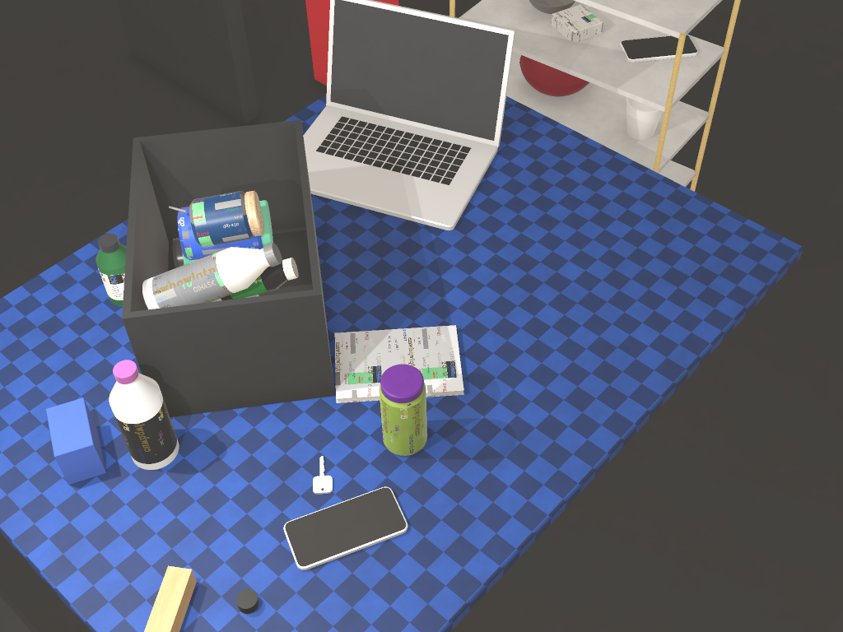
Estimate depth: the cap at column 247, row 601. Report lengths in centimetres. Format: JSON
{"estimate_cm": 127}
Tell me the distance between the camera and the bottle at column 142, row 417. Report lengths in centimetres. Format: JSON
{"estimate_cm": 133}
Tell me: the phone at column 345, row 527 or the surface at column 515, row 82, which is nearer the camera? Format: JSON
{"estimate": "phone at column 345, row 527"}
